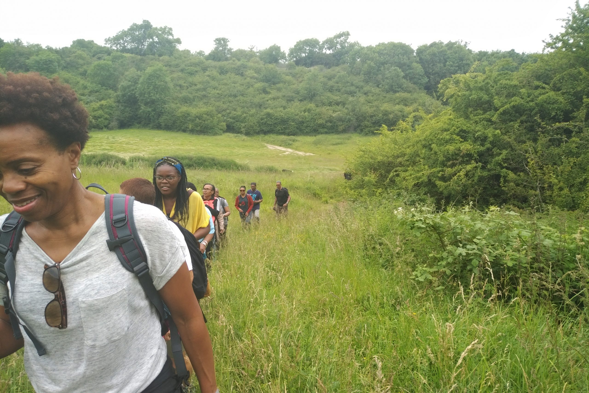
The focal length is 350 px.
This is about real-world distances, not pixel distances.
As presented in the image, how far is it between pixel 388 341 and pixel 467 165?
26.3 ft

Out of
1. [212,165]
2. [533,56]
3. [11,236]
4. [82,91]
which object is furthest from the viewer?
[82,91]

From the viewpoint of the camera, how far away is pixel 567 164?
7.97m

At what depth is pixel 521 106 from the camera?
9586 mm

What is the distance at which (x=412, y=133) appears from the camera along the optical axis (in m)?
13.0

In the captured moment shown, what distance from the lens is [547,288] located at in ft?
11.3

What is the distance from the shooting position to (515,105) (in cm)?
962

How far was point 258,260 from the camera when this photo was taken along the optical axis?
4965mm

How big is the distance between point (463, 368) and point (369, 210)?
556cm

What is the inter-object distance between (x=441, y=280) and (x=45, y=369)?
3.48 metres

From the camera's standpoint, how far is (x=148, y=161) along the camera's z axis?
28.3 m

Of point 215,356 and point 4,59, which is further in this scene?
point 4,59

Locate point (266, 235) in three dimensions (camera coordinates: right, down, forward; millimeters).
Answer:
(-603, 820, 7441)

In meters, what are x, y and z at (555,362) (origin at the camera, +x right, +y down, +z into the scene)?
(1.66, 1.06, 2.24)

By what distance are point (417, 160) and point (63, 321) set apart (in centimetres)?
1154

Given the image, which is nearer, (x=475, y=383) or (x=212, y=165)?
(x=475, y=383)

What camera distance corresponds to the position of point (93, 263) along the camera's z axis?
1227 mm

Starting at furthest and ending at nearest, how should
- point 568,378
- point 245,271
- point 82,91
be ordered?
1. point 82,91
2. point 245,271
3. point 568,378

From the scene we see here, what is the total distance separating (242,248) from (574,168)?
761 centimetres

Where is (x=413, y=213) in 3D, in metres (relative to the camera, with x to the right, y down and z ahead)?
(1.50, 0.22, 4.43)

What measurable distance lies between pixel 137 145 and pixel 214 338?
49519mm

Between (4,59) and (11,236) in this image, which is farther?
(4,59)

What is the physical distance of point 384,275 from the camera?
13.6 ft
